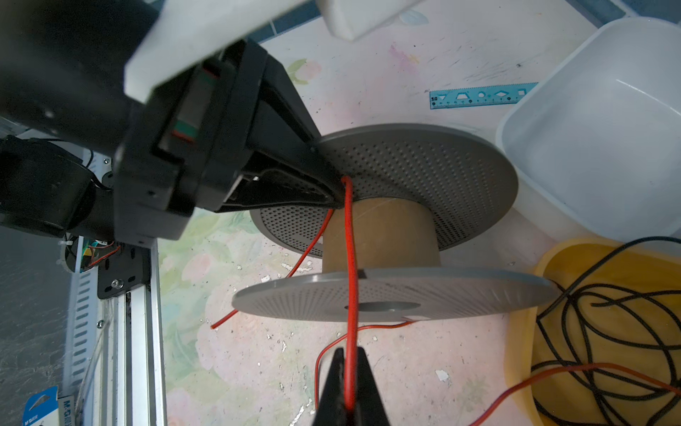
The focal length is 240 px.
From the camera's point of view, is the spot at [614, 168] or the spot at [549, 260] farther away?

The spot at [614, 168].

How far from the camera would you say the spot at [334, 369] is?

Roughly 80 millimeters.

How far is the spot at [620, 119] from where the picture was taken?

Roughly 298 millimeters.

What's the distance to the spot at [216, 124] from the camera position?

Roughly 80 millimeters.

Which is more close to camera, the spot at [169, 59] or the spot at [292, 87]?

The spot at [169, 59].

